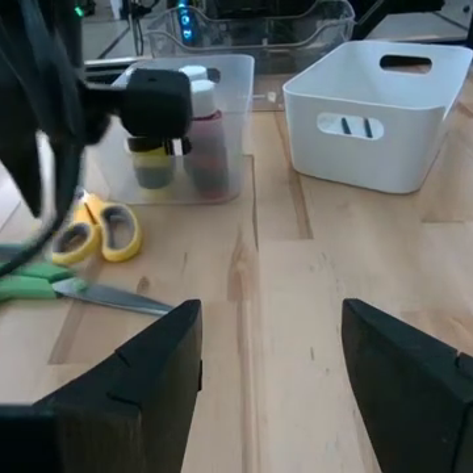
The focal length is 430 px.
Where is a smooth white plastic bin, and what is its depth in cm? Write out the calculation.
Pixel: (331, 151)
Opposite edges: (286, 110), (445, 121)
Span in the image = sqrt((445 - 286)^2 + (121 - 110)^2) = 159 px
Actual span: about 12.9 cm
Distance = focal length * actual span / span in the image = 430 * 12.9 / 159 = 34.9 cm
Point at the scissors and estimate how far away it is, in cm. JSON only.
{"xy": [40, 281], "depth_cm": 30.6}
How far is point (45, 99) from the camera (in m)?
0.199
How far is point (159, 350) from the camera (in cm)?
7.6
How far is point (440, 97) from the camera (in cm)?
46.3
